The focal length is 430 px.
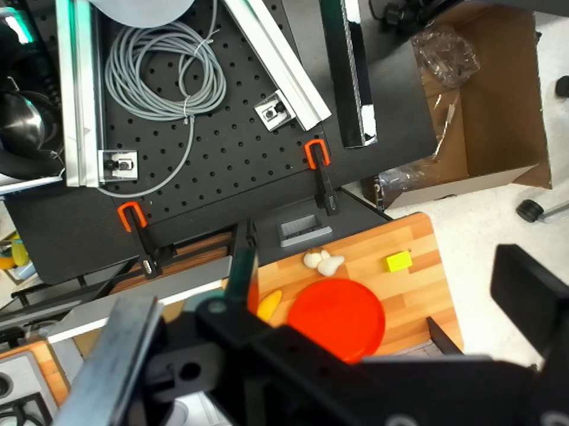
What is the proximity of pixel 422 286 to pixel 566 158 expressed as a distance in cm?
96.5

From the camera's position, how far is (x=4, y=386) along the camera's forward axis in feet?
2.56

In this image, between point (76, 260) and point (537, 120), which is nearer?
point (76, 260)

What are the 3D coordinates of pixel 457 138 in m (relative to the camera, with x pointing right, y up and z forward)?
(0.472, 0.205, 1.166)

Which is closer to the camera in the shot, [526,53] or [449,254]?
[526,53]

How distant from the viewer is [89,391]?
3.25 inches

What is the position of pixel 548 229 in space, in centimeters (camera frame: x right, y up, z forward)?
(88.4, -5.5, 142.1)

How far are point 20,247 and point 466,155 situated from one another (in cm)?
122.8

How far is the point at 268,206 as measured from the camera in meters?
0.58

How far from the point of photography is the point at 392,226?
73.6cm

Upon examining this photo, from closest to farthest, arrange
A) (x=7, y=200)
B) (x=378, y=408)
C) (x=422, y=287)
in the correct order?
(x=378, y=408) → (x=7, y=200) → (x=422, y=287)

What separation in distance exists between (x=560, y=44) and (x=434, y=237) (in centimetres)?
101.6

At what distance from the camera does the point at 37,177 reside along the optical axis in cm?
52.2

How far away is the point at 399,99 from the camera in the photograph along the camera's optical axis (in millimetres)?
562

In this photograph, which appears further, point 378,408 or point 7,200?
point 7,200

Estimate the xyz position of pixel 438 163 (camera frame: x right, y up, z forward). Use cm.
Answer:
(42.1, 13.5, 116.9)

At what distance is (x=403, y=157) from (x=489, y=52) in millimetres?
612

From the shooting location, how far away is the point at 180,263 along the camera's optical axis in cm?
102.3

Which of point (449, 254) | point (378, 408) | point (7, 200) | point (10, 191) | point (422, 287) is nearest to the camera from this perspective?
point (378, 408)

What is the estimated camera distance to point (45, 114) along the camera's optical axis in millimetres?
532

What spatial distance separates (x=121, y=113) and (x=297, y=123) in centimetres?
22.0

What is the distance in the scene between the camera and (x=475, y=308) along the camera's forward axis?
1461mm

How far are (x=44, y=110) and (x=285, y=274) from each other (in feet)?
1.46
